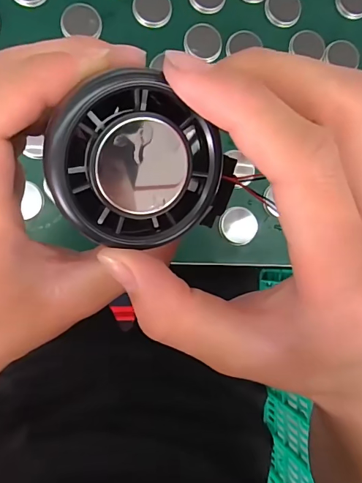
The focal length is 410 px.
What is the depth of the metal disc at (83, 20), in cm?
31.5
